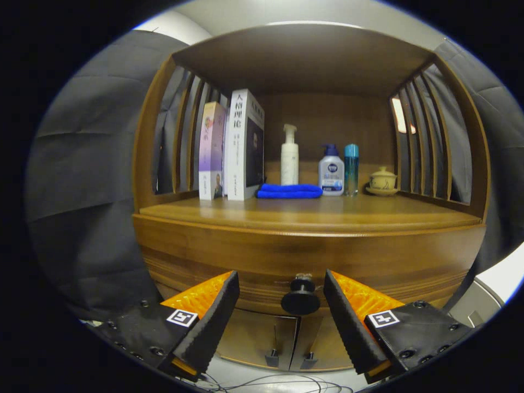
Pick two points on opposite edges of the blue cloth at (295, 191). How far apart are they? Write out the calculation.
Physical span ≈ 13.0 cm
Endpoints: (258, 191), (322, 191)
Span in the image = 322 − 258 = 64 px
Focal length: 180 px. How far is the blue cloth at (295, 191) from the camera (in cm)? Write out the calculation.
Depth = focal length × physical span ÷ span in the image = 180 × 13.0 ÷ 64 = 36.6 cm
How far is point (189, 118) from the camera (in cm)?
31.9
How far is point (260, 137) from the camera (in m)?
0.426
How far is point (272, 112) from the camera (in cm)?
49.0
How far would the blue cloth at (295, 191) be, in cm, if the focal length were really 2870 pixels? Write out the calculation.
Depth = focal length × physical span ÷ span in the image = 2870 × 13.0 ÷ 64 = 583.0 cm
